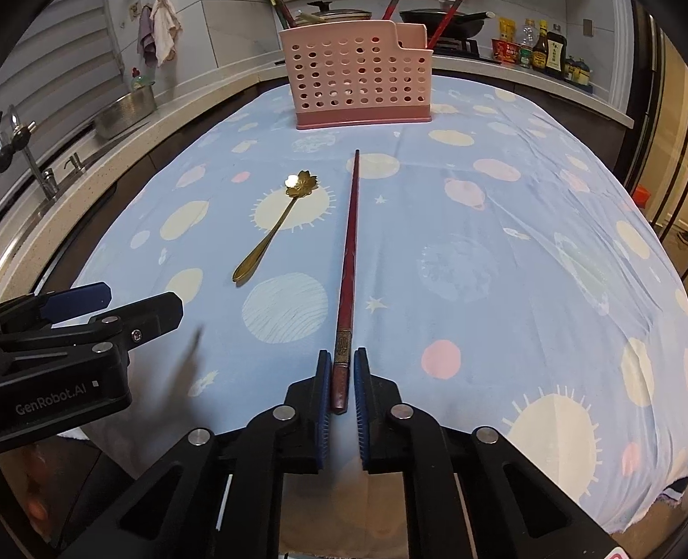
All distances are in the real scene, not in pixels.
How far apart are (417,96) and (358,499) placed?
1.314ft

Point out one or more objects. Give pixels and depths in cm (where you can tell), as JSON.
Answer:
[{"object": "steel bowl", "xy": [126, 112]}, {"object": "dark red chopstick", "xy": [348, 255], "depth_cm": 16.6}, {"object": "gold flower-bowl spoon", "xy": [275, 228], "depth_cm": 19.5}, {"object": "blue patterned tablecloth", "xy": [498, 240], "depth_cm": 16.6}, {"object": "pink perforated utensil holder", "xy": [358, 76], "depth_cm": 27.3}]

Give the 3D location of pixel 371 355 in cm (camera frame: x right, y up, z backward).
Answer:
(1.3, -3.6, -12.7)

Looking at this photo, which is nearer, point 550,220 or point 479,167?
point 550,220

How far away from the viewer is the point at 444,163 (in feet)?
0.769

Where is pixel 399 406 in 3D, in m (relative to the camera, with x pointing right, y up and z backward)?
(0.017, -0.039, -0.078)

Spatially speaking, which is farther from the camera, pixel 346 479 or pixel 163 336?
pixel 163 336

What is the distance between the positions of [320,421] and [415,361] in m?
0.062

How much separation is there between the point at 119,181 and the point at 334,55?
39.7 centimetres

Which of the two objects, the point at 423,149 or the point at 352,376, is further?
the point at 423,149

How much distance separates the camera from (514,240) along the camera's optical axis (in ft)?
0.539

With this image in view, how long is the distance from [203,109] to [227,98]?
0.115 meters

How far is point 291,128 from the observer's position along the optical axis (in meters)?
0.336

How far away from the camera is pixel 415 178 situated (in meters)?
0.220

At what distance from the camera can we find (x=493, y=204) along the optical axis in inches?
7.53

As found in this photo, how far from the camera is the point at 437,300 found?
14.2 cm

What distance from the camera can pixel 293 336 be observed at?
5.40 inches

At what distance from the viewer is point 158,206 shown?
25.6cm
